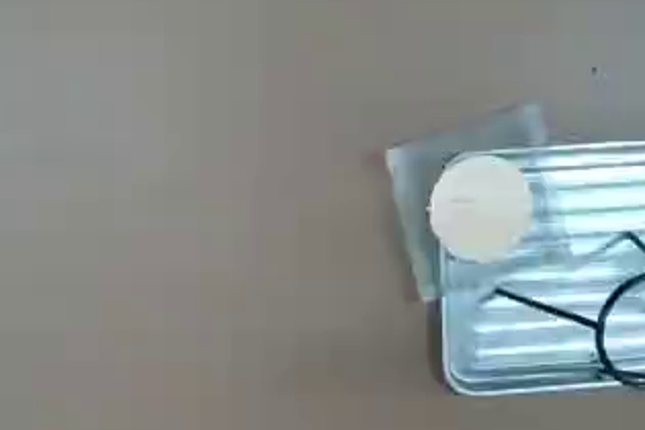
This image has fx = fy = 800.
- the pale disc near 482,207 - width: 3.4 inches
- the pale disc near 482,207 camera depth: 24.6 inches
